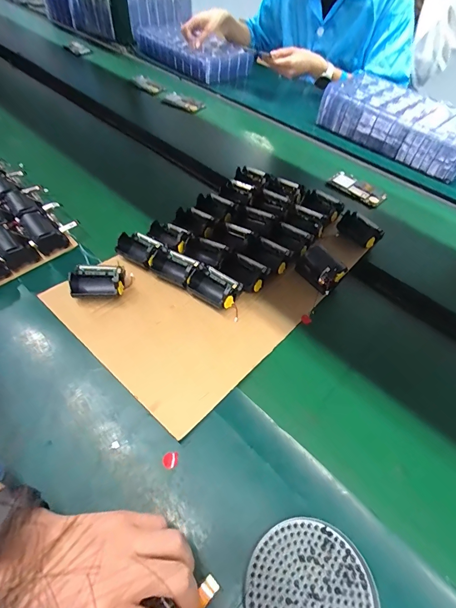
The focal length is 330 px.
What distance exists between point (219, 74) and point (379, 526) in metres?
1.13

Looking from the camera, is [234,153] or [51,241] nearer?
[51,241]

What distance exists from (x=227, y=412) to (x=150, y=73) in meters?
1.22

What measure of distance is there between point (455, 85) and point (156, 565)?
2.19 meters

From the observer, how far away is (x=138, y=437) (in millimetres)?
383

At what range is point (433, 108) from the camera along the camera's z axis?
82.0 cm

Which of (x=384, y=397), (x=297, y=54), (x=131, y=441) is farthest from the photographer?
(x=297, y=54)

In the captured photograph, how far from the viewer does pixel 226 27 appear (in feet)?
3.35

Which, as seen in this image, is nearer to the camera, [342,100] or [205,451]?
[205,451]

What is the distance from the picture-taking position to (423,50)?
1.18 meters

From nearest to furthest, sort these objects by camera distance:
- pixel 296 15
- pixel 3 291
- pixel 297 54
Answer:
1. pixel 3 291
2. pixel 297 54
3. pixel 296 15

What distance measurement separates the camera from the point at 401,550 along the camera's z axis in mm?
324

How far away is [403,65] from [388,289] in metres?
0.80

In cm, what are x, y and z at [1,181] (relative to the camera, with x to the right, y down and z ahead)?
(-42.5, -22.8, 61.9)

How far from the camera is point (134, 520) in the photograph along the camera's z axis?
11.05 inches

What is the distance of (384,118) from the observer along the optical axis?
791mm

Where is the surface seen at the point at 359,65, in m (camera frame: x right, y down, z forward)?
(0.386, -0.704, 0.974)

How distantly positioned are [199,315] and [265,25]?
1.09m

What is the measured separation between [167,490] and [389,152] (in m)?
0.86

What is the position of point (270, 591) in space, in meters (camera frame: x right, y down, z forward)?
(0.038, 0.258, 0.297)

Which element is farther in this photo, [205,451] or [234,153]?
[234,153]

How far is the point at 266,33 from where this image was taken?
1081 mm

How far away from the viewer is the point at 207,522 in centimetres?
33.7
